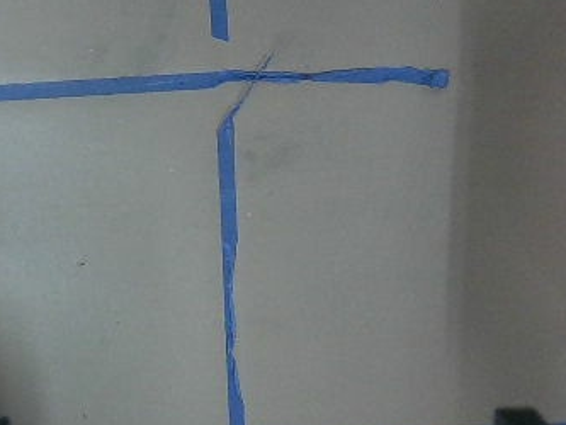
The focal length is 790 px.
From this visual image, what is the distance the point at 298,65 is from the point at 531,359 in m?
0.238

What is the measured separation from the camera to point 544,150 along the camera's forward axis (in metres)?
0.499

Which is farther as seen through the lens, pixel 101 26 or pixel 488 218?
pixel 488 218

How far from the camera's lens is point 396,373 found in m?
0.520

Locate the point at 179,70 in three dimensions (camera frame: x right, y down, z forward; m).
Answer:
(-0.061, -0.084, 0.460)

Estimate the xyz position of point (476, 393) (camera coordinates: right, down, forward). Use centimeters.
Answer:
(12.1, 11.4, 52.9)

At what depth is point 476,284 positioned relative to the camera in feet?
1.683

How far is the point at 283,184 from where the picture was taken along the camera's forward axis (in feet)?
1.587

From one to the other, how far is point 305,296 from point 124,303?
0.367 ft

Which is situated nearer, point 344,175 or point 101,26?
point 101,26

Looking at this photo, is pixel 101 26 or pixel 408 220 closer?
pixel 101 26

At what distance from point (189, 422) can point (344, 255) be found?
0.145m

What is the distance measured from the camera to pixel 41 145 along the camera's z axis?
46.0cm

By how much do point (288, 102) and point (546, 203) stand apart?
0.171 m

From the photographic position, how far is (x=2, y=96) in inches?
17.73

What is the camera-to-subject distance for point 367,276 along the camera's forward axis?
50.3cm

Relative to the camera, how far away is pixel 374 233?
498mm

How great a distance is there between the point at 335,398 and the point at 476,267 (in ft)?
0.396

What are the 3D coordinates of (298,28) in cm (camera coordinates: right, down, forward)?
(0.9, -10.9, 46.3)

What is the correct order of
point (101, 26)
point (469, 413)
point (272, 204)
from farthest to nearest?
point (469, 413), point (272, 204), point (101, 26)

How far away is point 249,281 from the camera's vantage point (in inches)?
19.48

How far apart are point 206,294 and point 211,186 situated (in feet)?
0.226

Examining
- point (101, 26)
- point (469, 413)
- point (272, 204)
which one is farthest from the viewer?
point (469, 413)
